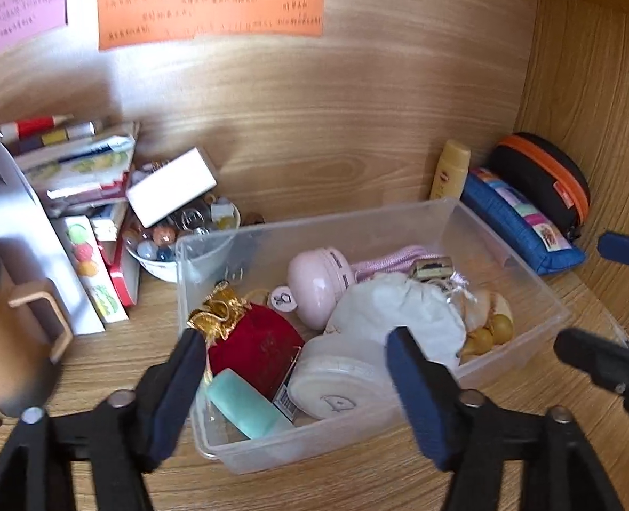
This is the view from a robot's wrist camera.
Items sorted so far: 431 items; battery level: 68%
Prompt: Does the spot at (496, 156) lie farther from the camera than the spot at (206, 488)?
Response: yes

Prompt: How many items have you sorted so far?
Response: I have sorted 431 items so far.

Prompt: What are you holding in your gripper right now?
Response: Nothing that can be seen.

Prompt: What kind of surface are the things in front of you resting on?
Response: A wood-grain surface.

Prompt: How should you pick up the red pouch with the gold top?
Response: Grip its soft body gently and lift it slowly, so that you don't squash whatever may be inside.

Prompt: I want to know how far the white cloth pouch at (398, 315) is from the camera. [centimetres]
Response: That's 17.7 cm.

